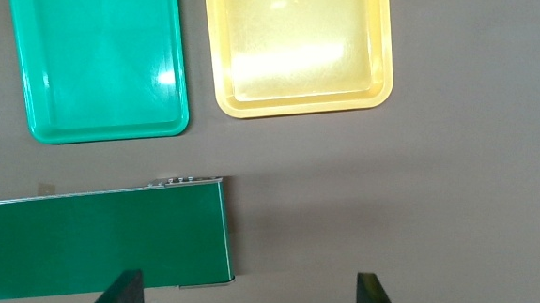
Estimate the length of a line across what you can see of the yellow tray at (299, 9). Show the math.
Physical span: about 26.5 cm
Opposite edges: (208, 21), (388, 11)
Apparent span = sqrt((388 - 208)^2 + (21 - 11)^2) = 180 px
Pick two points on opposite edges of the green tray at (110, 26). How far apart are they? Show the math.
Physical span: about 25.1 cm
Opposite edges: (15, 36), (178, 20)
Apparent span = sqrt((178 - 15)^2 + (36 - 20)^2) = 164 px
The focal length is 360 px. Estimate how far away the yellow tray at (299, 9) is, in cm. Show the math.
Depth = focal length * physical span / apparent span = 360 * 26.5 / 180 = 53.0 cm
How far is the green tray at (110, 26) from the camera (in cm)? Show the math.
Depth = focal length * physical span / apparent span = 360 * 25.1 / 164 = 55.1 cm
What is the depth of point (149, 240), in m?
0.53
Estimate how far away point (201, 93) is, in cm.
57.2
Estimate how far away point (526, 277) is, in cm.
59.2
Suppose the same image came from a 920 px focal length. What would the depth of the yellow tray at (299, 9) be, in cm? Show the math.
Depth = focal length * physical span / apparent span = 920 * 26.5 / 180 = 135.4 cm
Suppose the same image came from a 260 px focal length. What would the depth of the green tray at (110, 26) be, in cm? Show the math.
Depth = focal length * physical span / apparent span = 260 * 25.1 / 164 = 39.8 cm
